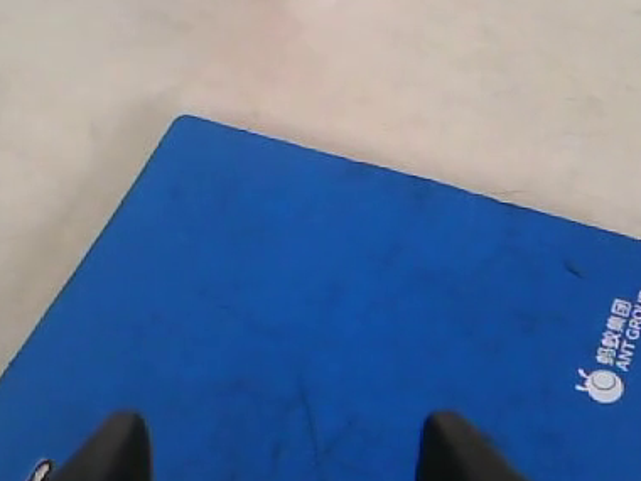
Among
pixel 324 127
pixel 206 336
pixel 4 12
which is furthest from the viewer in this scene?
pixel 4 12

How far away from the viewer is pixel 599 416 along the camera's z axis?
0.230m

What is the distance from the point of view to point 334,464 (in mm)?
232

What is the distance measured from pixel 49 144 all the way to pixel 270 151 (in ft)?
0.319

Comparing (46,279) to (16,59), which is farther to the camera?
(16,59)

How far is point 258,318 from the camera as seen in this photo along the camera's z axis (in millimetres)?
260

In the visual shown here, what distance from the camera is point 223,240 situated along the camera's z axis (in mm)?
279

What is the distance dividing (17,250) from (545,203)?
19.1 centimetres

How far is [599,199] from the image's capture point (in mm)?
280

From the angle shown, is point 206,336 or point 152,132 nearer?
point 206,336

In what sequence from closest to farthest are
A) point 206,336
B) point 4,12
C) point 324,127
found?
point 206,336 → point 324,127 → point 4,12

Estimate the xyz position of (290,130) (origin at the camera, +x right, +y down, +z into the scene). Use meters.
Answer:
(-0.011, -0.042, 0.315)

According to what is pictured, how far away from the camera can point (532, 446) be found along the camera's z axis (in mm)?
228

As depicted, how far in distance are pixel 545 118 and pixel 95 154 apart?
17.0 centimetres

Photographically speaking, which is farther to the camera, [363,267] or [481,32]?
[481,32]

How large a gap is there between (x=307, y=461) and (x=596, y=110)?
161mm

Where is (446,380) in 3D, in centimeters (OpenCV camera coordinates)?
(3.6, 4.0, 24.1)

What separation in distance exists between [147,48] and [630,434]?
0.239 metres

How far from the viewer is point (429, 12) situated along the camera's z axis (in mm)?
334

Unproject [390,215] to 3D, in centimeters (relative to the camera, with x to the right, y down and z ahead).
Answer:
(2.3, -0.8, 27.4)

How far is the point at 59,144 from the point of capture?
330 mm

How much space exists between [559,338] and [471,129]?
9.2 cm

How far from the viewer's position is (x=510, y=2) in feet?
1.082
